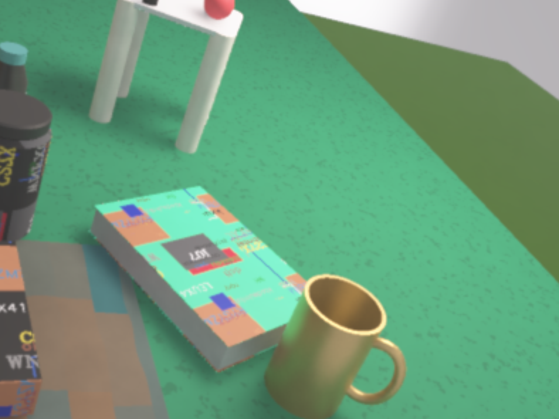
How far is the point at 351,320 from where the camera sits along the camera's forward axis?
0.657 meters

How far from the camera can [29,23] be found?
1.145 m

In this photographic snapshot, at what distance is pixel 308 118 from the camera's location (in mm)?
1221

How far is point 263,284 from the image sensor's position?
71.8 cm

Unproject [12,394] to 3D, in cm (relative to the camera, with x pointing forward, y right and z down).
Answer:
(50.9, -19.2, 13.3)

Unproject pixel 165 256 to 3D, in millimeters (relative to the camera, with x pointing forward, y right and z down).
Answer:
(699, -112, 46)

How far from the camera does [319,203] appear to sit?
97.7 cm

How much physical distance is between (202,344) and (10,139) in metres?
0.249

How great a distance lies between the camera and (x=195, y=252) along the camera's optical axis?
0.723 m

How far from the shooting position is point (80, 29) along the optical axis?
3.940 feet

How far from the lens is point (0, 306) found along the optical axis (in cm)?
55.7
